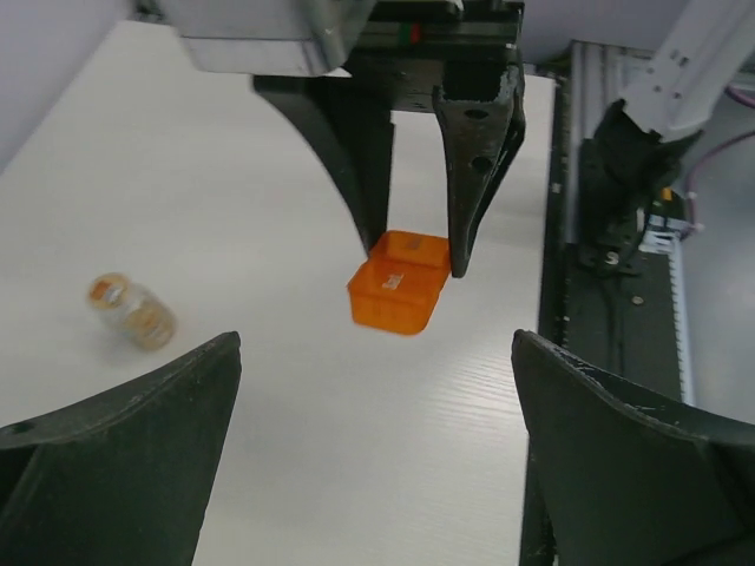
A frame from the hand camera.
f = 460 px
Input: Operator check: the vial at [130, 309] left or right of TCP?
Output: Left
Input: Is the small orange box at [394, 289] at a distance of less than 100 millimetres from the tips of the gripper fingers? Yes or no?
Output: Yes
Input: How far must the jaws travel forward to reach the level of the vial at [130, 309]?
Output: 175 millimetres
